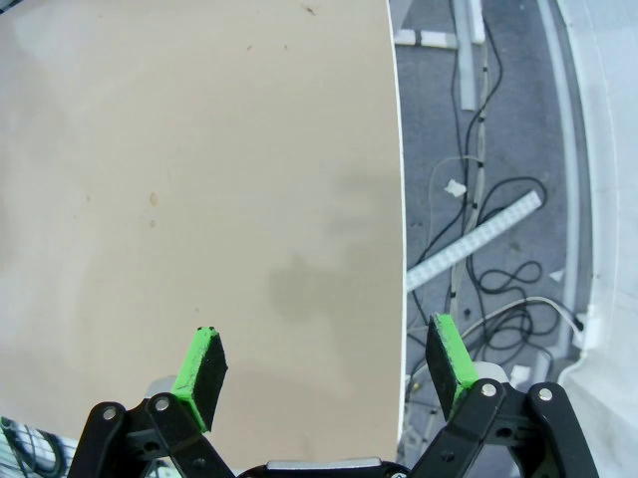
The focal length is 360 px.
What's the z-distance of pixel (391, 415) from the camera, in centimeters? Looks like 32.5 centimeters.
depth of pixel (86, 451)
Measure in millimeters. Approximately 67 millimeters.
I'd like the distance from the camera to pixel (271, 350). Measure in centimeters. About 31.9 centimeters from the camera.
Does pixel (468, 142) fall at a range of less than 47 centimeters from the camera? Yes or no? no
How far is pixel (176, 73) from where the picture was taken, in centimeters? The camera is 29.3 centimeters from pixel (176, 73).
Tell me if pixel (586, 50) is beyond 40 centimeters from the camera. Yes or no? yes
